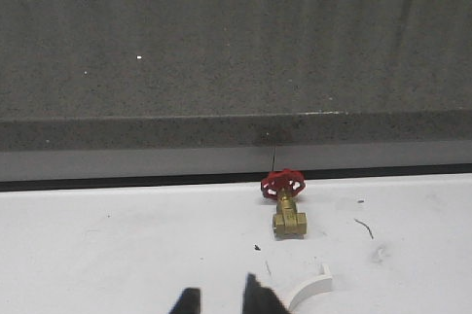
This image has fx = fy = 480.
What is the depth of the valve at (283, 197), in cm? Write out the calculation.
Physical size ≈ 7.1 cm
Opposite edges: (281, 171), (287, 234)
Size in pixels = √((287 − 281)² + (234 − 171)²) = 63 px
Distance from the camera = focal length × physical size ÷ size in pixels = 480 × 7.1 ÷ 63 = 54.1 cm
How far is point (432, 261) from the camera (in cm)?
49.4
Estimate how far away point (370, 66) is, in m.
0.621
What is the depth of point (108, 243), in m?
0.510
